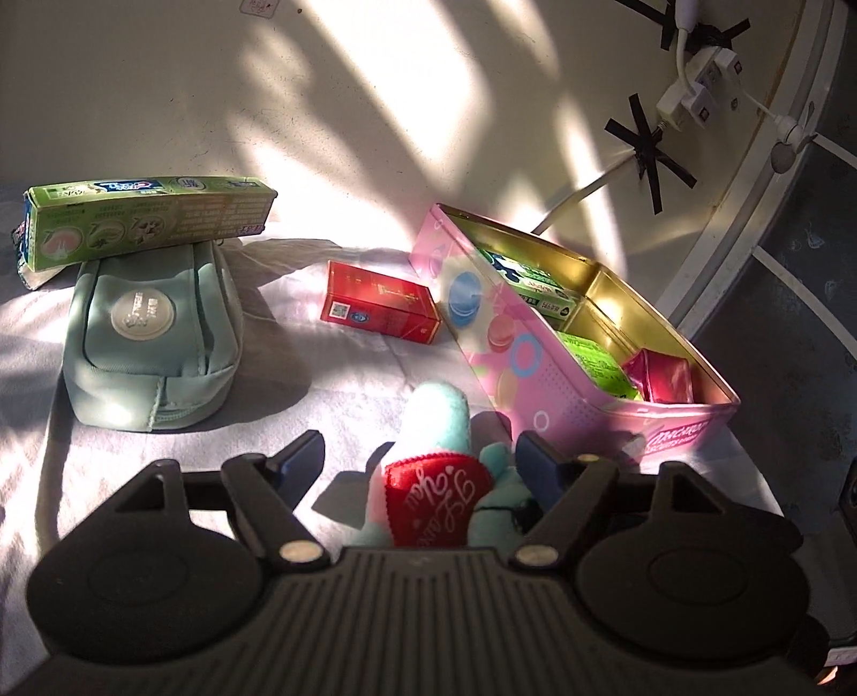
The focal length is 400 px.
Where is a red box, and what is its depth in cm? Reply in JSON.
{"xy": [381, 300], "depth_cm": 29.3}
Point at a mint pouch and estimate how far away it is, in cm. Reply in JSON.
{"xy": [150, 332], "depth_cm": 16.1}
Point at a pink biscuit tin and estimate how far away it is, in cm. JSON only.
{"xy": [536, 364], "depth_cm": 25.2}
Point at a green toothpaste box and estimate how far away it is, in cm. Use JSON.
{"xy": [145, 220], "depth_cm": 20.0}
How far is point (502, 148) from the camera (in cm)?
41.5
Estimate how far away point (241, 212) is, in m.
0.280
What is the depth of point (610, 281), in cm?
54.9
